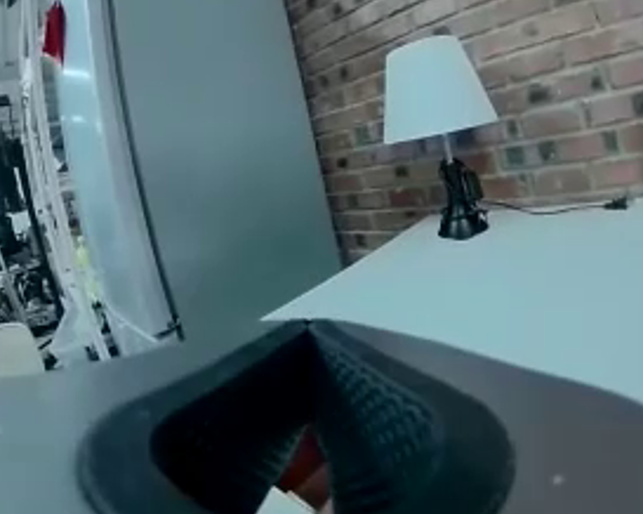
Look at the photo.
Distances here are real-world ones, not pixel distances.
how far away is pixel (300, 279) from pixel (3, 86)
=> 4.917 m
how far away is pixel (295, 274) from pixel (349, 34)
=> 0.636 m
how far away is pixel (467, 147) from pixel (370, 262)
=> 0.337 m
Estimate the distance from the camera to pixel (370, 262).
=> 0.650 m
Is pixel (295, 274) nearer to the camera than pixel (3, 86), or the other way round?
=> pixel (295, 274)
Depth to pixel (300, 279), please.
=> 0.921 m
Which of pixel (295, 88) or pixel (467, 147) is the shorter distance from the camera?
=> pixel (467, 147)
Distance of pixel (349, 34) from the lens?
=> 0.787 m
